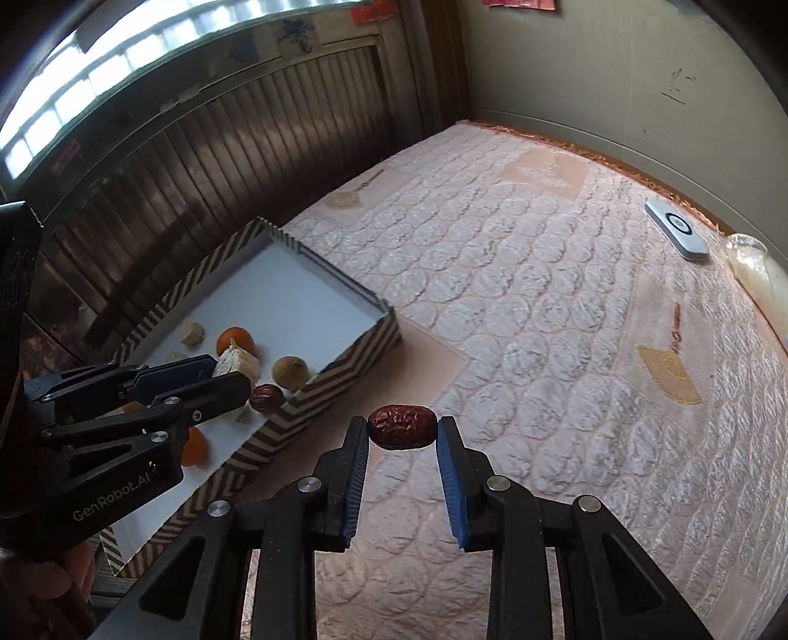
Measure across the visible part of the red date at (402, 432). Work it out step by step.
Physical size ≈ 1.9 cm
Edges: (402, 404), (402, 450)
Apparent size = 450 - 404 = 46 px
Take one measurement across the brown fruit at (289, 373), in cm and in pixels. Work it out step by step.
Physical size ≈ 2.4 cm
Edges: (278, 385), (303, 360)
Apparent size = √((303 - 278)² + (385 - 360)²) = 35 px
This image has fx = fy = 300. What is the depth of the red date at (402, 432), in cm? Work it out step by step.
Depth = focal length × physical size / apparent size = 300 × 1.9 / 46 = 12.4 cm
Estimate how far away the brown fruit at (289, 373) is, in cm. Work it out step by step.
Depth = focal length × physical size / apparent size = 300 × 2.4 / 35 = 20.6 cm
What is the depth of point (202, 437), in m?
0.192
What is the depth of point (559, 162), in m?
0.331
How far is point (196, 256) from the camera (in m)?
0.365
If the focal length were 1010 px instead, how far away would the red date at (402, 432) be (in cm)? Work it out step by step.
Depth = focal length × physical size / apparent size = 1010 × 1.9 / 46 = 41.7 cm
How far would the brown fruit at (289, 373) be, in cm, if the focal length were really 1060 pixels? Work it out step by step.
Depth = focal length × physical size / apparent size = 1060 × 2.4 / 35 = 72.7 cm
